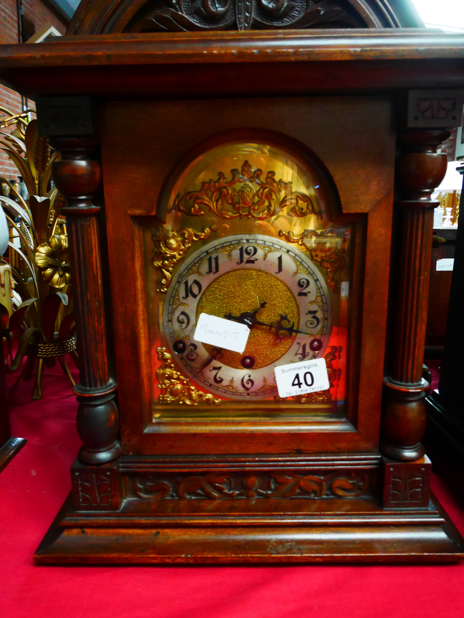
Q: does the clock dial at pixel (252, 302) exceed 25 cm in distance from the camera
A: yep
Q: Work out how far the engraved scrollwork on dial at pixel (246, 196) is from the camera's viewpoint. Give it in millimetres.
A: 452 mm
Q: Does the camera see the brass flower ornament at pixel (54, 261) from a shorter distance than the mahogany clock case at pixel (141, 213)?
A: nope
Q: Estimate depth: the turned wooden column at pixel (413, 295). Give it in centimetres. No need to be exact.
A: 45 cm
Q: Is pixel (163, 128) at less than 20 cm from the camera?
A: nope
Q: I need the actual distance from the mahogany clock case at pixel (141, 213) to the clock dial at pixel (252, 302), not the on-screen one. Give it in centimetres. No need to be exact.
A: 12 cm
